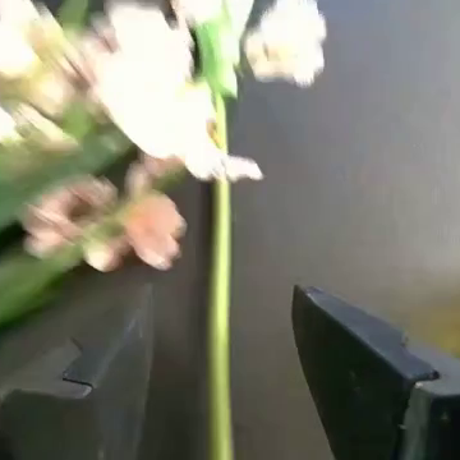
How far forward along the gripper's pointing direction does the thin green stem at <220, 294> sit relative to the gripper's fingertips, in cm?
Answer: 1.7cm
